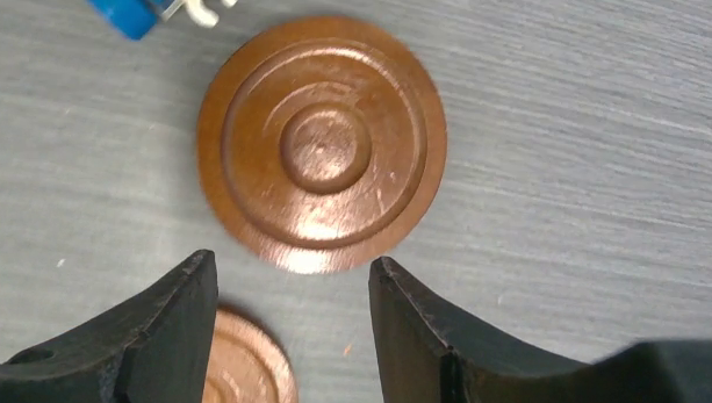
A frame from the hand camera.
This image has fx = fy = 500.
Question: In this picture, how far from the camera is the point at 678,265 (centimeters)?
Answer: 29.3 cm

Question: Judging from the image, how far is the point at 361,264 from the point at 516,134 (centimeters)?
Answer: 9.6 cm

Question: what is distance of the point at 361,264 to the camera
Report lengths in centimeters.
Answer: 24.1 cm

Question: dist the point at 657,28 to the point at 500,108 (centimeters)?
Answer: 8.8 cm

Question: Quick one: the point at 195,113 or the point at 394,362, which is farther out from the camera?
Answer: the point at 195,113

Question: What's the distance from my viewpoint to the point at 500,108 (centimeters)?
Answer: 24.3 cm

